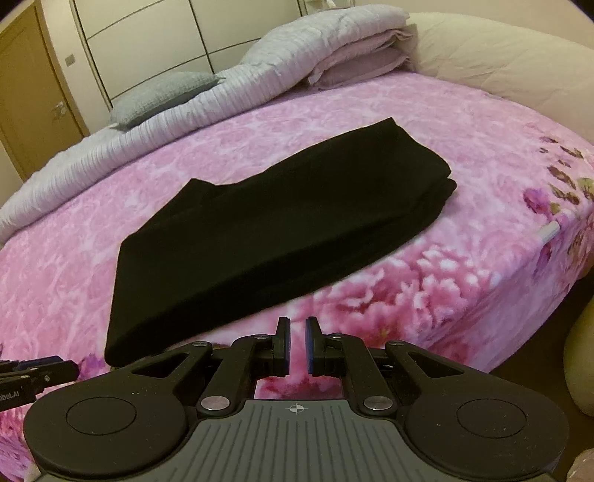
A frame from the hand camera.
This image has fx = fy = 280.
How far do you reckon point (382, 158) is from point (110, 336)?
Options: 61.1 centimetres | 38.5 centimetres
38.5 centimetres
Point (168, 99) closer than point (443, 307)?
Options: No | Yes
No
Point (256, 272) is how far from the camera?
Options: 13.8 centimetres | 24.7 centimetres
24.7 centimetres
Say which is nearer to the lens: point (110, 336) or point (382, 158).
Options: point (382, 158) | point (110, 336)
point (110, 336)
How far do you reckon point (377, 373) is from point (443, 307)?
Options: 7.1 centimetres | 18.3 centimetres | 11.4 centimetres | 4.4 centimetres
18.3 centimetres
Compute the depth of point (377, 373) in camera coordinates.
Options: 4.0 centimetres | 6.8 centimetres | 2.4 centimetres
6.8 centimetres
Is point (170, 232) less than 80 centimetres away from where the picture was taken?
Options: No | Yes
Yes
